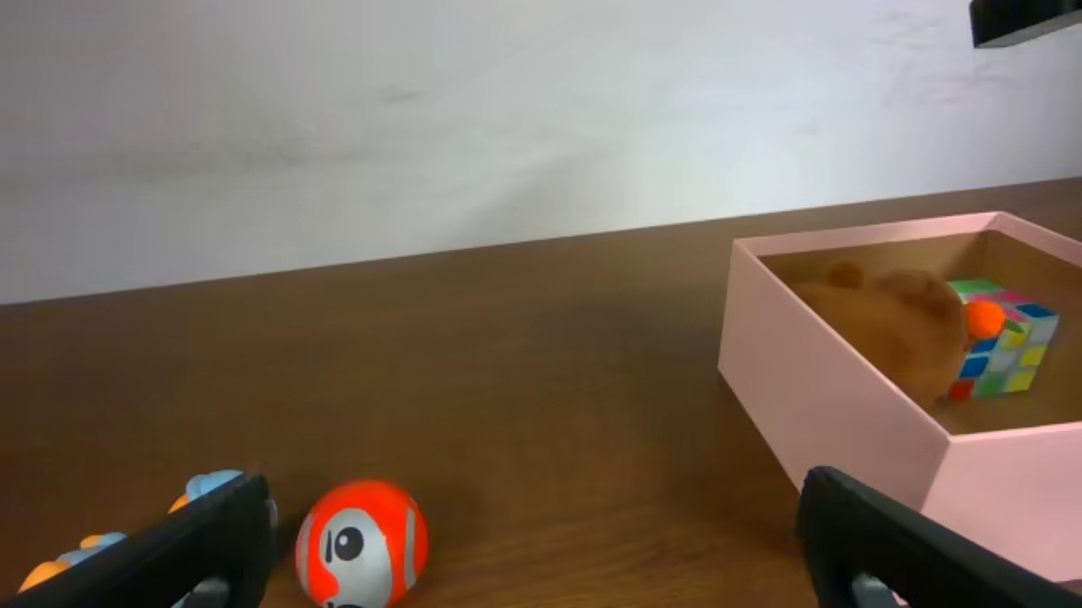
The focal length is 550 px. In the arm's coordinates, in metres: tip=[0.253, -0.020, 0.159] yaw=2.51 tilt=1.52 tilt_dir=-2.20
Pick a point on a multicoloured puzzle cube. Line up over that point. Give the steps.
Multicoloured puzzle cube: at (1005, 357)
Where the gripper would land: below the picture
Gap right in the picture ≈ 0.274 m
Gap up in the picture ≈ 0.208 m
Picture right, in the arm's axes = (cos(yaw), sin(yaw)) = (cos(2.51), sin(2.51)) = (-0.807, 0.590)
Picture up, in the arm's axes = (-sin(yaw), cos(yaw)) = (-0.590, -0.807)
Move = gap right * picture right + gap up * picture up = 0.274 * (-0.807, 0.590) + 0.208 * (-0.590, -0.807) = (-0.344, -0.006) m
Target = tip + move = (0.253, -0.020) + (-0.344, -0.006) = (-0.091, -0.026) m
Length of the move = sqrt((-0.344)^2 + (-0.006)^2) = 0.344 m
Lined up before moving (within 0.02 m)? 0.344 >= 0.02, so no
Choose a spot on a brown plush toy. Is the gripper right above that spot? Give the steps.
Brown plush toy: at (896, 314)
Where the gripper would land: below the picture
Gap right in the picture ≈ 0.190 m
Gap up in the picture ≈ 0.194 m
Picture right, in the arm's axes = (cos(yaw), sin(yaw)) = (cos(2.51), sin(2.51)) = (-0.807, 0.590)
Picture up, in the arm's axes = (-sin(yaw), cos(yaw)) = (-0.590, -0.807)
Move = gap right * picture right + gap up * picture up = 0.190 * (-0.807, 0.590) + 0.194 * (-0.590, -0.807) = (-0.268, -0.044) m
Target = tip + move = (0.253, -0.020) + (-0.268, -0.044) = (-0.015, -0.064) m
Length of the move = sqrt((-0.268)^2 + (-0.044)^2) = 0.272 m
Lined up (within 0.02 m)? 0.272 >= 0.02, so no
